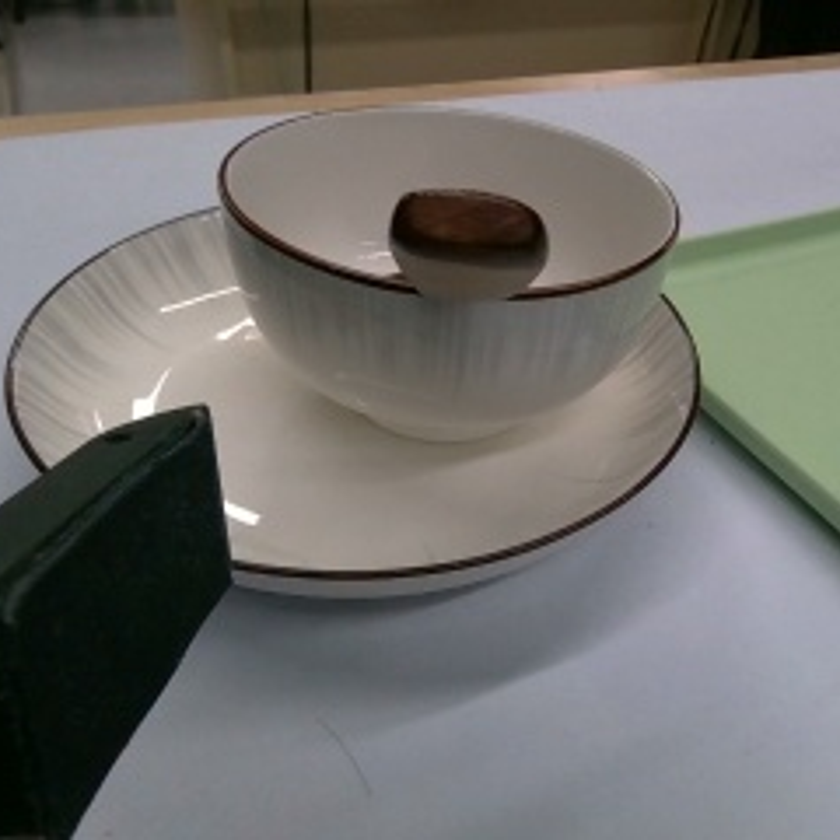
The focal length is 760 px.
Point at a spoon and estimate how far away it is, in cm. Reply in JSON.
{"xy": [467, 236], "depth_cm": 13.8}
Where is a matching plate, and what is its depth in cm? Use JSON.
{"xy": [376, 516], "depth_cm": 19.7}
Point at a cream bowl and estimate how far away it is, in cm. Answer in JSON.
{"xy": [453, 369], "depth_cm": 16.6}
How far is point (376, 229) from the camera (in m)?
0.239
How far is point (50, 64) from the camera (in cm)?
244.4
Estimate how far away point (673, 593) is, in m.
0.193
